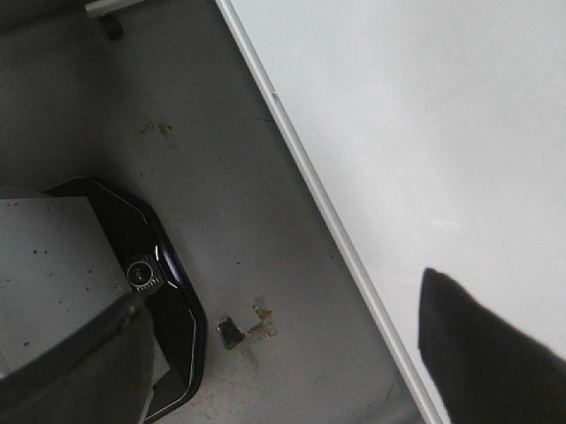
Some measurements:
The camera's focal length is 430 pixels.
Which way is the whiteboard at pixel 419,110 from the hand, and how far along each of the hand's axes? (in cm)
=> 10.0 centimeters to the right, 1.9 centimeters up, 23.6 centimeters forward
